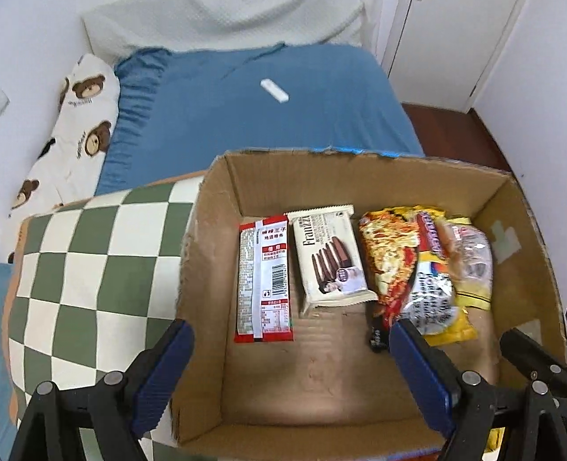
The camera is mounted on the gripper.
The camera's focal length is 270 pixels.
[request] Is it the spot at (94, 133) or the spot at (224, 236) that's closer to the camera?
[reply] the spot at (224, 236)
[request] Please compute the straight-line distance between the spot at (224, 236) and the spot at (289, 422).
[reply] 19.1 cm
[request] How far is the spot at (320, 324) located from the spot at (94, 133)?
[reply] 102.6 cm
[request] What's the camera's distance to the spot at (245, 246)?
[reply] 29.7 cm
